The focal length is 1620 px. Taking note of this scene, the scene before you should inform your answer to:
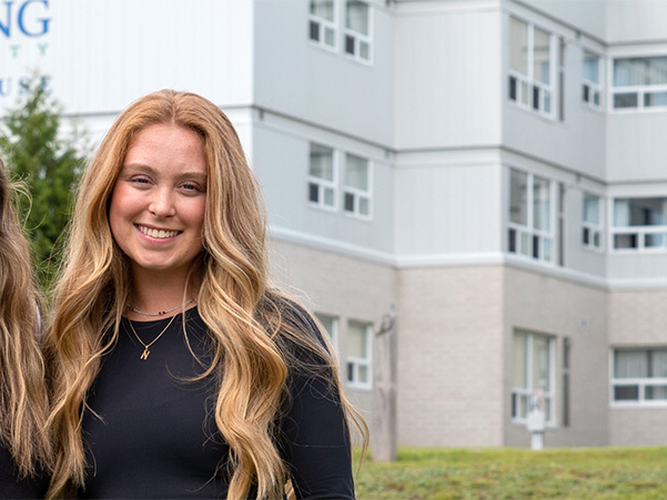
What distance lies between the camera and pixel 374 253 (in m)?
30.6

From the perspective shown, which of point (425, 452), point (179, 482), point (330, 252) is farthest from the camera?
point (330, 252)

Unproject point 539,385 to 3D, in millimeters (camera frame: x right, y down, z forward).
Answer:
(4194, 2754, 33206)

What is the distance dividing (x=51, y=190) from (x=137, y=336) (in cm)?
1558

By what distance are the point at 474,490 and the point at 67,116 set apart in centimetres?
1411

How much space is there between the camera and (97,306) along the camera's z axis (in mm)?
4251

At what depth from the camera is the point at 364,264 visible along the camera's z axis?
30207 mm

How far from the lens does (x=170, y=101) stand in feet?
13.4

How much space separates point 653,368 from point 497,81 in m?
8.62

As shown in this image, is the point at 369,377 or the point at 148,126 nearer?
the point at 148,126

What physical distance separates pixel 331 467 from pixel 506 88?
27.9 metres

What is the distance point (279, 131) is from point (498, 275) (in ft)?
19.6

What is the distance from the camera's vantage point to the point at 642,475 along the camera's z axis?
16.3 meters

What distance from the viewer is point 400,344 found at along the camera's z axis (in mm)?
31864

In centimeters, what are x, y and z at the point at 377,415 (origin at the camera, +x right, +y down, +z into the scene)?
(54, 200, 1970)

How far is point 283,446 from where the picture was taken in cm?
404

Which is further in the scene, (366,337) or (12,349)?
(366,337)

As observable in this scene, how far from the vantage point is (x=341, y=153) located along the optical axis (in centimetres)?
2949

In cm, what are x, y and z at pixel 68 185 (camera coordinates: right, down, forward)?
(-328, -80, 1997)

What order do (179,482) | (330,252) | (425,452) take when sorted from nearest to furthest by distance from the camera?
(179,482)
(425,452)
(330,252)

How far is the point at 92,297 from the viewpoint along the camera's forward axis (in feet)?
13.8

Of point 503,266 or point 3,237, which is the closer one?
point 3,237

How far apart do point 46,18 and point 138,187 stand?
80.4 feet
